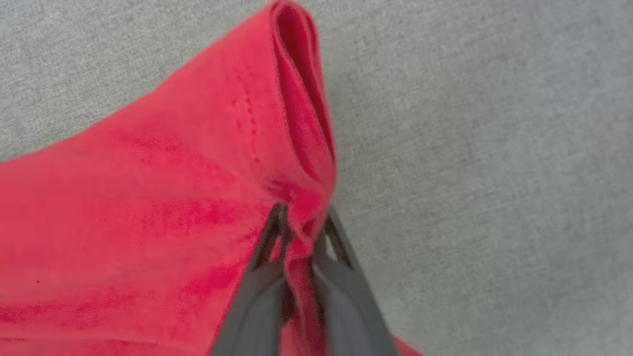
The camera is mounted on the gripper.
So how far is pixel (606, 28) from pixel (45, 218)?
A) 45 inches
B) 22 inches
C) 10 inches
C
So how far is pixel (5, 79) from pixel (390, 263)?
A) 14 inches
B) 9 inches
B
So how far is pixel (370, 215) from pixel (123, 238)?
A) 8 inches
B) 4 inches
B
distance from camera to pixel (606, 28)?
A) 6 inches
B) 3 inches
A
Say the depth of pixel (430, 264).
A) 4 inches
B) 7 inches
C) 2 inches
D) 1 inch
B
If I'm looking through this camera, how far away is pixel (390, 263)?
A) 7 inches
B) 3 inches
A
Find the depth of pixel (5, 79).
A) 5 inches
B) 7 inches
B
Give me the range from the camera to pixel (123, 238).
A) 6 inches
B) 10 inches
A
